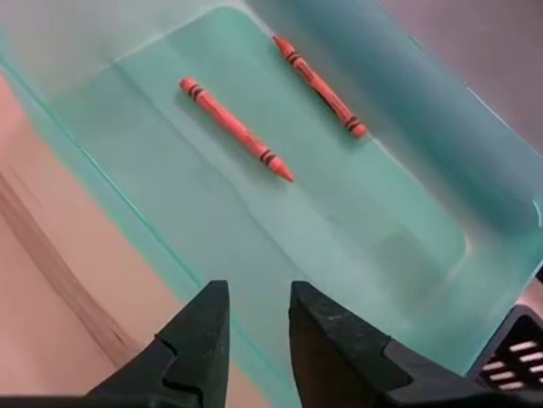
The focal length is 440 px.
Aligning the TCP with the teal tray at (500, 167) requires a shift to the right.
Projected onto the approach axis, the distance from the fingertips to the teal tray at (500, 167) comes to 14.7 centimetres.
